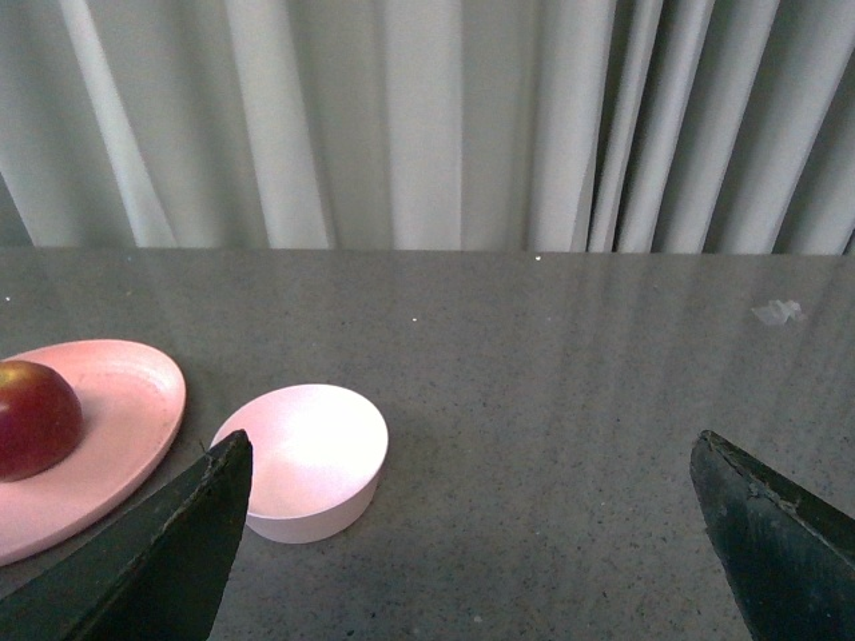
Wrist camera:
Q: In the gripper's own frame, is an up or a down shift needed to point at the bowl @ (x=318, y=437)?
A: For pointing at the bowl @ (x=318, y=437), the required vertical shift in the gripper's own frame is down.
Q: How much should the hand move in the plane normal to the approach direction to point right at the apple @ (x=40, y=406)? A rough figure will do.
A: It's 29 centimetres to the left and 17 centimetres down.
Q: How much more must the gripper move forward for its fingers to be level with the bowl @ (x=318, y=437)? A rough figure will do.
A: About 24 centimetres.
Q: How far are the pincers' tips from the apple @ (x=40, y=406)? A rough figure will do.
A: 40 centimetres away.
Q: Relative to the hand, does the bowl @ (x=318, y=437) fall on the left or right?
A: Left.
